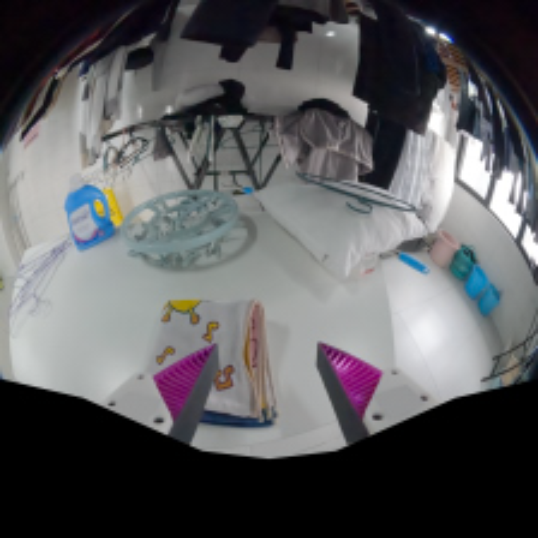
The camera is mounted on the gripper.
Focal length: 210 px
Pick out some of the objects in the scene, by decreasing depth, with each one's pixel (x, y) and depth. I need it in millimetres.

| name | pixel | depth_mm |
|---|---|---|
| pink bucket | [445, 246] | 1859 |
| yellow bottle | [116, 214] | 1296 |
| gray garment | [320, 142] | 901 |
| black metal rack | [176, 123] | 791 |
| blue brush | [404, 258] | 549 |
| wire clothes hanger | [351, 188] | 521 |
| white pillow | [320, 219] | 436 |
| folded white cloth | [243, 387] | 223 |

